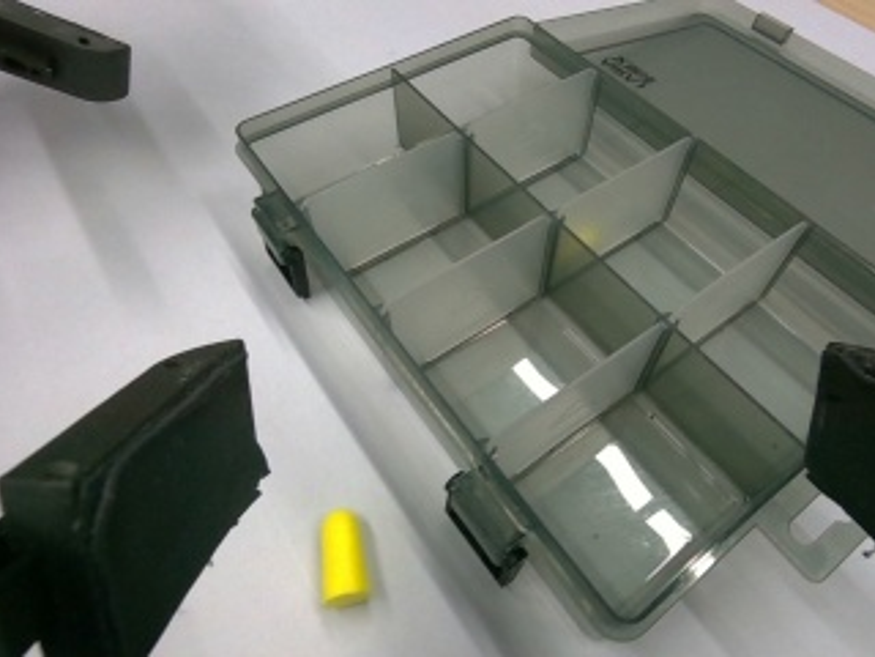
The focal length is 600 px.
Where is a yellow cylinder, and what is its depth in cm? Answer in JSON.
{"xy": [345, 557], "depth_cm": 15.7}
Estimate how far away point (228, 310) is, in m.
0.212
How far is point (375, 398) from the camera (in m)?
0.195
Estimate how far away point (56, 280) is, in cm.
21.8
